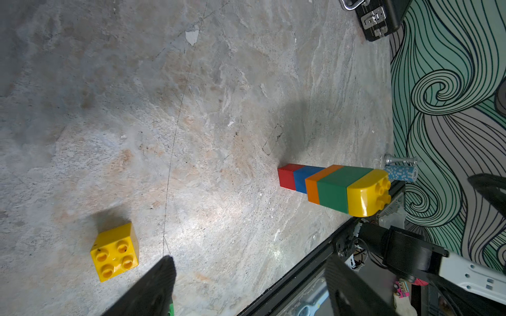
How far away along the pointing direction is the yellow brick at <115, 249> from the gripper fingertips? The yellow brick at <115, 249> is 5.5 cm ahead.
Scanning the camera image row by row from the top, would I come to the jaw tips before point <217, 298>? Yes.
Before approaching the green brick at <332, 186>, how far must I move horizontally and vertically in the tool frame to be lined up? Shift 9.8 cm to the right and 3.1 cm down.
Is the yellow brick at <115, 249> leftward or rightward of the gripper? Left for the yellow brick at <115, 249>.
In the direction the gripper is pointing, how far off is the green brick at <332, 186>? Close to 11.2 cm.
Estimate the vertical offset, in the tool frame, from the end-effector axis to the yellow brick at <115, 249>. It's 6.0 cm down.
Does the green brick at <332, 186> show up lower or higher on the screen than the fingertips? The green brick at <332, 186> is higher in the photo.
